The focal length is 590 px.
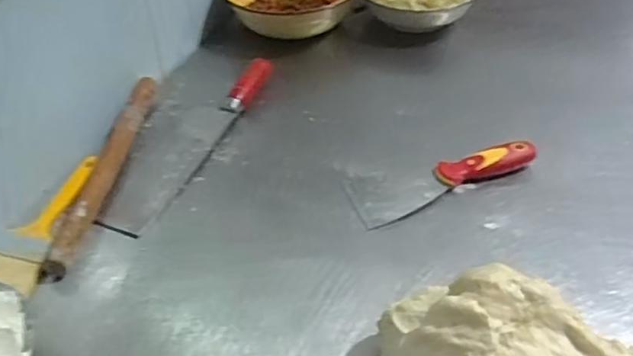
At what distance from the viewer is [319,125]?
28.28 inches

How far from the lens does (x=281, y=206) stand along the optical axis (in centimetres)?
61.9

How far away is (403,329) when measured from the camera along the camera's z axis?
17.37 inches

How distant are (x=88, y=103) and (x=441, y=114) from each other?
0.44 meters

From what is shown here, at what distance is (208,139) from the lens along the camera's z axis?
0.69 metres

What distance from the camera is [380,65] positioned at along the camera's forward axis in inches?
31.97

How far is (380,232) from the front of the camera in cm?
59.0

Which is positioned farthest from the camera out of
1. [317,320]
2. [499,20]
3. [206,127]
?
[499,20]

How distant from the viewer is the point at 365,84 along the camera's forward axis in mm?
777

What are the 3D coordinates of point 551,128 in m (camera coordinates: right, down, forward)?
(0.272, -0.060, 0.718)

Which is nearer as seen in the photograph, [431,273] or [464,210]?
[431,273]

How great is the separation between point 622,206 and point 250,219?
368mm

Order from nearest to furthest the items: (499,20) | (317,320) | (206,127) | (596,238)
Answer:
(317,320), (596,238), (206,127), (499,20)

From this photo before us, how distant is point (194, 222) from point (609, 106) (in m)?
0.53

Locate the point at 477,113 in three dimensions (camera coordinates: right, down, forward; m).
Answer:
(0.195, -0.080, 0.740)

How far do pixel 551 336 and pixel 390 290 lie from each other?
0.558 ft

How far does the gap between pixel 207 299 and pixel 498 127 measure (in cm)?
39.9

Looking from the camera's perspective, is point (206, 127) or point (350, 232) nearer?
point (350, 232)

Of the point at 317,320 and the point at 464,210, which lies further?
the point at 464,210

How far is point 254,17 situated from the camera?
803mm

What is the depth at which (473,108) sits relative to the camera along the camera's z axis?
751mm

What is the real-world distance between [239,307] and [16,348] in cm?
18.4

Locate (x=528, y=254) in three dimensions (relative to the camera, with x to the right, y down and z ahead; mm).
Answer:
(192, 68, 568)
